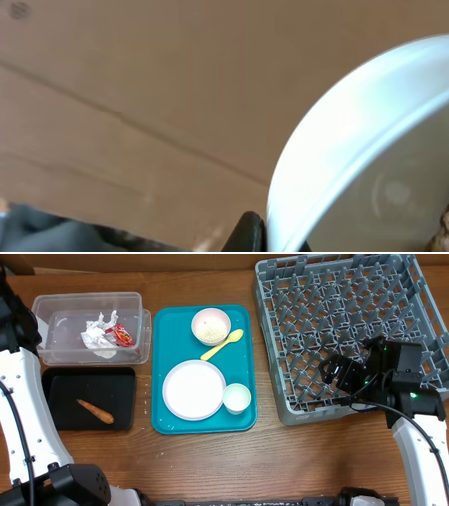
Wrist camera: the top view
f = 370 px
Operator: the point at column 70, row 237 further from lens than the point at column 135, row 158
Robot: Yes.
Operator: is the point at column 98, row 33 more distant from the lens than the point at column 162, row 115
Robot: No.
Operator: What's the length of the vector from the point at column 169, row 12 to the point at column 70, row 237? In centimetres, please. Use a full sentence.
Robot: distance from the point at column 169, row 12 to the point at column 70, row 237 is roughly 120.1cm
Operator: Estimate depth: the point at column 169, row 12. In centimetres, please. Use a full sentence.
Robot: The point at column 169, row 12 is at a depth of 29.4cm.
